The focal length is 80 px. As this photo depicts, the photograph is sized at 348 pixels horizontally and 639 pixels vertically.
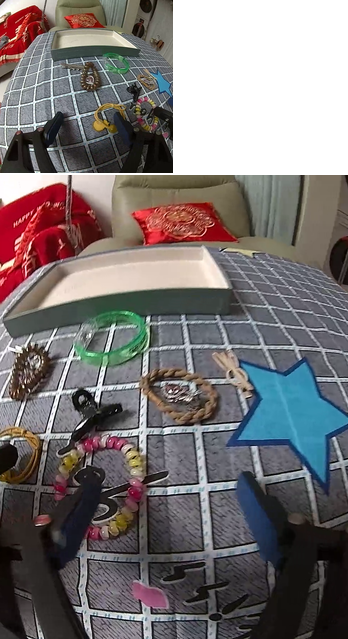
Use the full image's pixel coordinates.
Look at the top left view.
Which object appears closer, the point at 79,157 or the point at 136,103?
the point at 79,157

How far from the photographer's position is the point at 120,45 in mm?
291

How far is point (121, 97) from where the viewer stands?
0.475 ft

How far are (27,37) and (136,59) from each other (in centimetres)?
93.3

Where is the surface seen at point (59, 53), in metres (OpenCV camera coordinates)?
(-0.066, -0.083, 0.183)

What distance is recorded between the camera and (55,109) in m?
0.125

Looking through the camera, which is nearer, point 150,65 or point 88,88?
point 88,88

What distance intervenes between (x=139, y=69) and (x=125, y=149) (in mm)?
216

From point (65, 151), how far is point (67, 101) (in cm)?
8.2

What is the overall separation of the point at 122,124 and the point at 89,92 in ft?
0.278

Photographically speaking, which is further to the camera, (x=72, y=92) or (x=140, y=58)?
(x=140, y=58)

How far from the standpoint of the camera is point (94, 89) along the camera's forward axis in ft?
0.481

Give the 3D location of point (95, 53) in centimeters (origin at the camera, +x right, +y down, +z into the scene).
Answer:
(2.4, -9.0, 21.1)

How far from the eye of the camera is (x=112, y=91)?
0.152 metres

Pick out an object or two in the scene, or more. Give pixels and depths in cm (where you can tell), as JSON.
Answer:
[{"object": "yellow hair tie", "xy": [107, 118]}, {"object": "grey-green tray", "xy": [94, 51], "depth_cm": 20.4}, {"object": "red cushion", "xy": [84, 19]}, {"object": "green bangle", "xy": [115, 63]}, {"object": "pink-and-yellow bead bracelet", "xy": [146, 114]}, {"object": "rope bracelet", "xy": [146, 81]}]

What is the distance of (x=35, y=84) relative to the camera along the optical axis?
6.11 inches

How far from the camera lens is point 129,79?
0.580 ft

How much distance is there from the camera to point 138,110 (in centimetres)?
12.5
